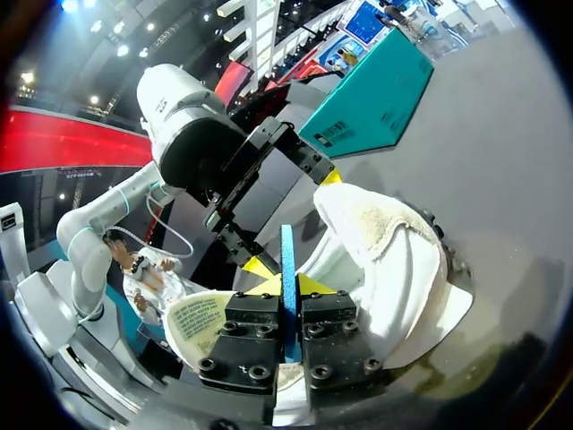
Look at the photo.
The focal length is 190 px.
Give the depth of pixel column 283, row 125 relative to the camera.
approx. 6.0 in
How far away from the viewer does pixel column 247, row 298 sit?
approx. 3.3 in
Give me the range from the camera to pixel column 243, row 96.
approx. 240.0 in
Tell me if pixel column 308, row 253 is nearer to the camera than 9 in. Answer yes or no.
no
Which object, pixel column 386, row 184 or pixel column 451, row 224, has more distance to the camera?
pixel column 386, row 184
